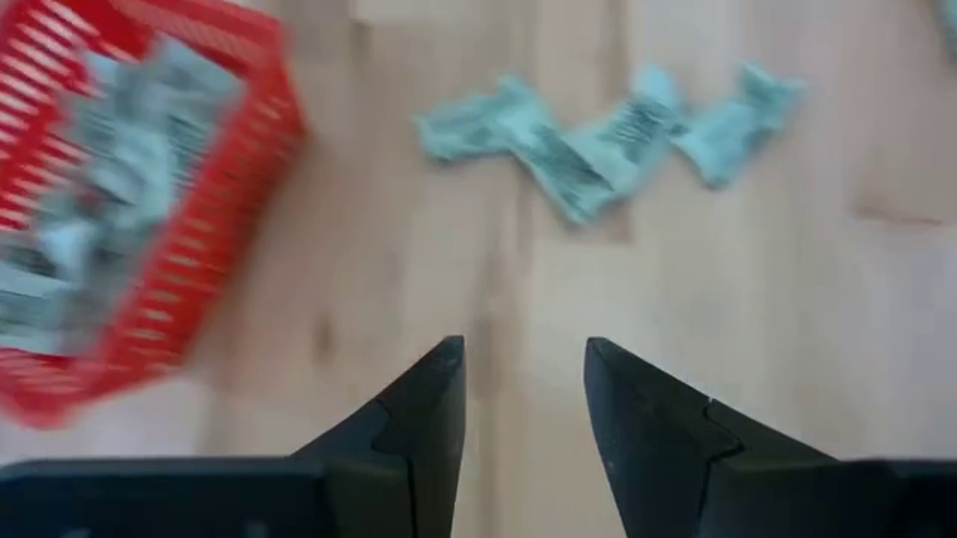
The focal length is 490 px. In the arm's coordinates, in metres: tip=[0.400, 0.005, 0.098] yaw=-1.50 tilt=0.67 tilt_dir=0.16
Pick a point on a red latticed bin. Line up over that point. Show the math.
Red latticed bin: pixel (51, 29)
Where the gripper would land: (526, 389)
Gap right in the image ≈ -0.186 m
Gap up in the image ≈ 0.138 m
Image right, in the arm's axes = (cos(yaw), sin(yaw)) = (cos(-1.50), sin(-1.50)) = (0.071, -0.997)
Image up, in the arm's axes = (-sin(yaw), cos(yaw)) = (0.997, 0.071)
Move = gap right × image right + gap up × image up = -0.186 × (0.071, -0.997) + 0.138 × (0.997, 0.071) = (0.124, 0.195) m
New position = tip + move = (0.400, 0.005) + (0.124, 0.195) = (0.524, 0.200) m
Distance to move = √(0.124² + 0.195²) = 0.231 m
Lined up before the move (within 0.02 m)? 0.231 ≥ 0.02, so no
